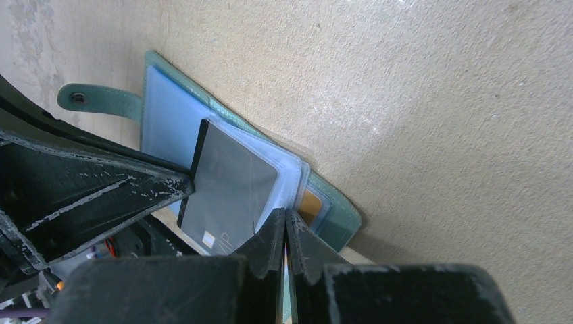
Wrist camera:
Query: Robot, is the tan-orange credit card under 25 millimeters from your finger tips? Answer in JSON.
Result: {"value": true}
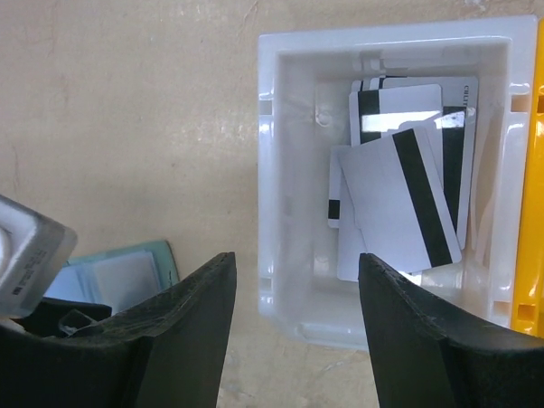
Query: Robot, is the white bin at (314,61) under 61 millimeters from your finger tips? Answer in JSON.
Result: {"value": false}
